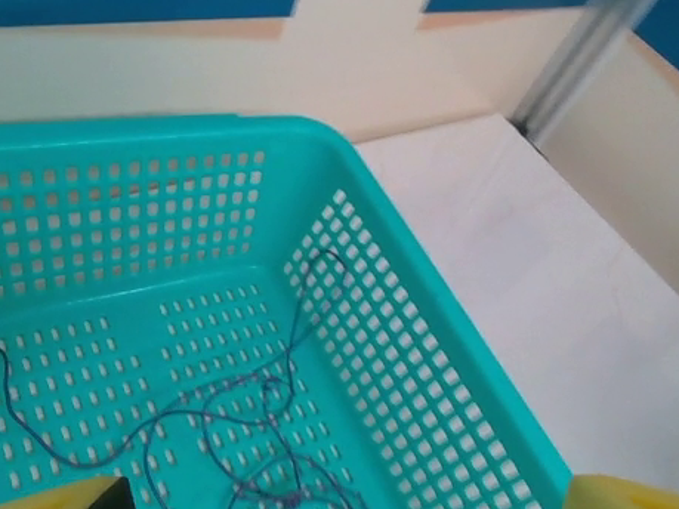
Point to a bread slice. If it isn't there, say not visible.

not visible

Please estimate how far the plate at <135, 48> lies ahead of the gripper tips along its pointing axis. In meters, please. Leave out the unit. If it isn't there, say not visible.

not visible

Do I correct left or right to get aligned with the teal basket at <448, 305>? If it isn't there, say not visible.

right

